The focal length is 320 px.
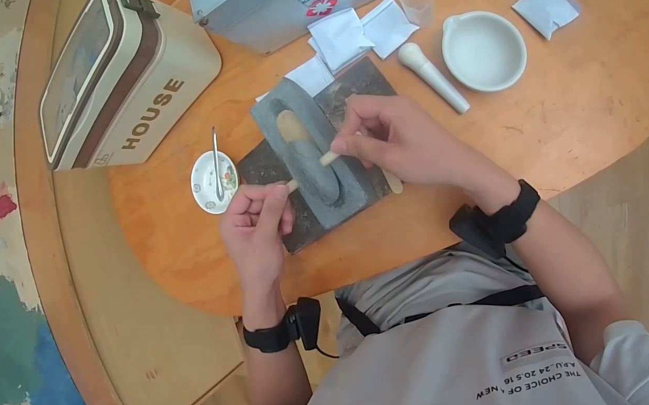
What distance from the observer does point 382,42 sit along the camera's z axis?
1.205 feet

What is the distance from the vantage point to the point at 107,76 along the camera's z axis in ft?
1.00

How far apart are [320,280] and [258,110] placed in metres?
0.26

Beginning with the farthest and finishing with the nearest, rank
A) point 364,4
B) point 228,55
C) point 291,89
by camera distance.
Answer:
point 228,55
point 364,4
point 291,89

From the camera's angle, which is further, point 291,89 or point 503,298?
point 503,298

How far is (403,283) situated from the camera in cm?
46.0

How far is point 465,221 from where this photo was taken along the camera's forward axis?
31.3cm

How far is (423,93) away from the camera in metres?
0.37

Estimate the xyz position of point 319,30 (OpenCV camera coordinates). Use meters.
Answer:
(-0.006, -0.231, 0.386)

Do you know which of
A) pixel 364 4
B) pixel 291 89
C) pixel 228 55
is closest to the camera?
pixel 291 89

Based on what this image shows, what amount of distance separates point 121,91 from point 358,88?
310mm

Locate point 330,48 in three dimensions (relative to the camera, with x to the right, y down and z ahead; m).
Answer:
(0.008, -0.201, 0.384)

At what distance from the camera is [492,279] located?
1.254ft

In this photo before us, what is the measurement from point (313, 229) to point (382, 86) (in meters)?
0.19

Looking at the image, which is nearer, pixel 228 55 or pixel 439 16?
pixel 439 16

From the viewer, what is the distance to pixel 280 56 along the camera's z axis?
1.400 feet

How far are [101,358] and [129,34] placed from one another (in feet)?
2.33

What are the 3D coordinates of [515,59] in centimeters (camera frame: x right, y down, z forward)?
(21.4, -15.8, 28.5)

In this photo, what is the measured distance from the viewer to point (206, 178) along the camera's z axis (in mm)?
489

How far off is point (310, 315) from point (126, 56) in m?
0.39

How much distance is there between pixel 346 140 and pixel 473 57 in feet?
0.59

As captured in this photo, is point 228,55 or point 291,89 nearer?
point 291,89

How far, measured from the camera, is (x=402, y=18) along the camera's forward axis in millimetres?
353
